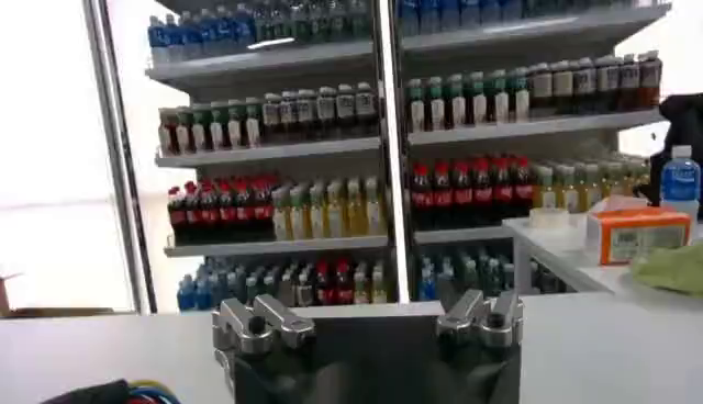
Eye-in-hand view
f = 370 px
### Along the viewing direction, how far away is the spot at <325, 276>? A rough figure will do. Don't use digits.
one hundred thirty-nine centimetres

### Which is closest to the camera between the spot at <125, 347> and the spot at <499, 288>?
the spot at <125, 347>

### Which one is deeper in the image, the spot at <103, 370> or the spot at <529, 120>?
the spot at <529, 120>

### Could you tell me how far apart the spot at <325, 276> and the spot at <529, 120> really are? A rough figure will do. Don't use digits.
ninety-four centimetres

### depth of the spot at <520, 32>
A rough figure will do. Don't use digits.
one hundred twenty-five centimetres

### I want to know how far the spot at <465, 259> is from the camera. A rough figure will do. Don't use digits.
one hundred thirty-eight centimetres

### I'm wondering how far the spot at <520, 32> is from the spot at <103, 370>. A rough figure will do. Don't use digits.
one hundred forty-five centimetres

